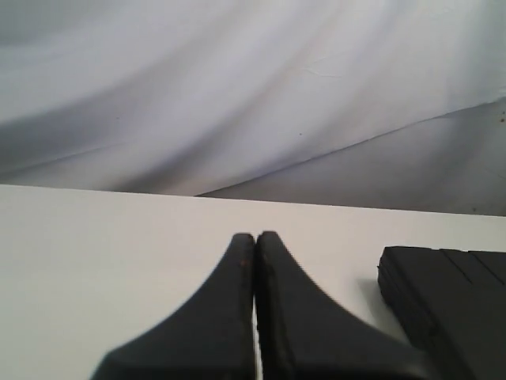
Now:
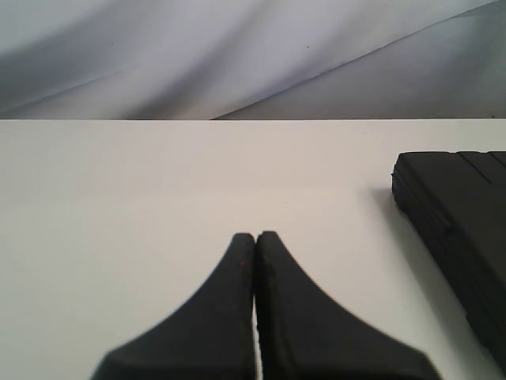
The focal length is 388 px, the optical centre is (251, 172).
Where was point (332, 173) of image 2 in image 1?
[320, 260]
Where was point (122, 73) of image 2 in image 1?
[123, 145]
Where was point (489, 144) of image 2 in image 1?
[471, 240]
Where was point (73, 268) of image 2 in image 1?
[53, 348]
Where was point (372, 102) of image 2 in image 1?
[360, 188]
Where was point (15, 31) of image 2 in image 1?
[25, 100]
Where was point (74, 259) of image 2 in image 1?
[55, 338]
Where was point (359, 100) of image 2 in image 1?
[347, 185]
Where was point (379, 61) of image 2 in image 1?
[366, 151]
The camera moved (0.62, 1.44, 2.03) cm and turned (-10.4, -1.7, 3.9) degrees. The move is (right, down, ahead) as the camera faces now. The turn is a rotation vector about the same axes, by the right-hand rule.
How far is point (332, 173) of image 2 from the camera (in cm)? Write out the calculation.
Same point in image 1: (320, 260)
Lens distortion: small
With the camera's turn undone = (320, 260) rotated by (10.4, 1.7, -3.9) degrees = (334, 183)
Parallax in y = 183 - 173 = 10 px
Pixels from centre = 183 - 172 = 11 px
Depth = (focal length · move down - pixels from centre · move ahead) / parallax = (388 · 1.44 - 11 · 2.03) / 10 = (558.72 - 22.33) / 10 = 536.39 / 10 = 53.6 cm
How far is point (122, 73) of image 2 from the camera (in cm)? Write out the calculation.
Same point in image 1: (123, 145)
Lens distortion: small
With the camera's turn undone = (123, 145) rotated by (10.4, 1.7, -3.9) degrees = (128, 82)
Parallax in y = 82 - 73 = 9 px, too small to triangulate
Estimated depth ≈ 87.6 cm
